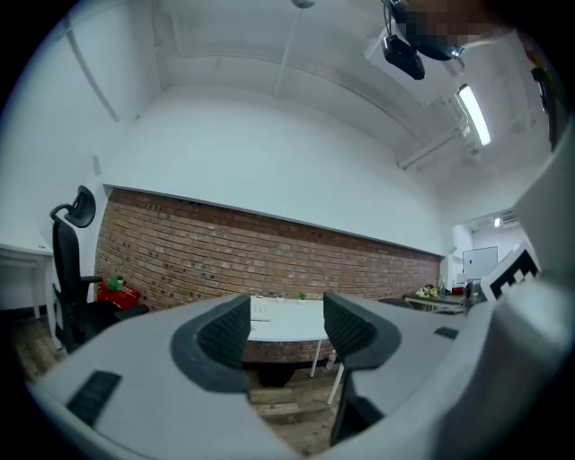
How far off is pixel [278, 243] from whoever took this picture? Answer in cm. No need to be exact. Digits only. 116
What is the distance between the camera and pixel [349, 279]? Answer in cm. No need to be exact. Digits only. 127
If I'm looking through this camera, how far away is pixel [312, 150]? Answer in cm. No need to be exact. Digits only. 132
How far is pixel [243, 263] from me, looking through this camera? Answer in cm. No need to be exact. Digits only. 105
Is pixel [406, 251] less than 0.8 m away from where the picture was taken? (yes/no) No
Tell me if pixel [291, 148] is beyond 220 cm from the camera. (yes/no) No
